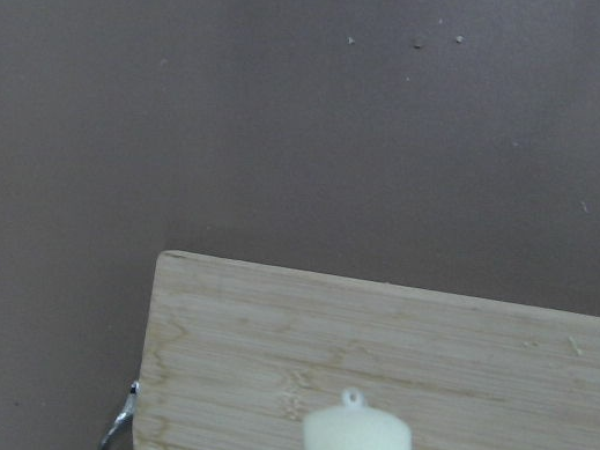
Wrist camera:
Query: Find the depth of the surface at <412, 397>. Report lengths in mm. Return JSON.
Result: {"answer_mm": 234}
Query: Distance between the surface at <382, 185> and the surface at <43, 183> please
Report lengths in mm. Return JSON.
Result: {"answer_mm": 176}
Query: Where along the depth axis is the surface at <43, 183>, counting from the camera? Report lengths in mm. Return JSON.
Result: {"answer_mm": 282}
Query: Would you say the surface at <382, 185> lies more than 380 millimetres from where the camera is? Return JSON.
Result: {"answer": false}
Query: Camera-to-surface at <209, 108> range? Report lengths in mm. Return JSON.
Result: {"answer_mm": 268}
